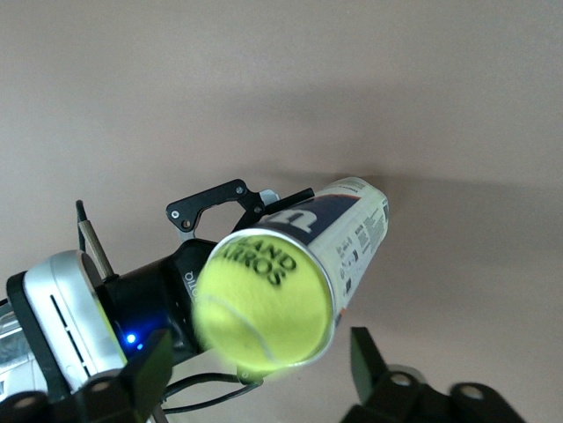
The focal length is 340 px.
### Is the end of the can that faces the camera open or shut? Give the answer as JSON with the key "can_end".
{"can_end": "open"}

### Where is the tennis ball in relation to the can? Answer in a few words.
In the can's open end

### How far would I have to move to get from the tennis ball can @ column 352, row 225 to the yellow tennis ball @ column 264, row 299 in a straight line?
8.2 cm.

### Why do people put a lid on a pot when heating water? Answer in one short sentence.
A lid keeps the heat in so the water boils faster.

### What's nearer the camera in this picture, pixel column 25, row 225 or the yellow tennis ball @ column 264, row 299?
The yellow tennis ball @ column 264, row 299.

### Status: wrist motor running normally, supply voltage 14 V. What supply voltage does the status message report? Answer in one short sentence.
The reported supply voltage is 14 V.

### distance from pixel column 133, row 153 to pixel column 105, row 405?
43.5 cm.

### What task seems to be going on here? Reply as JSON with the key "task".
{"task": "a robot gripper is holding a can with a tennis ball in it"}

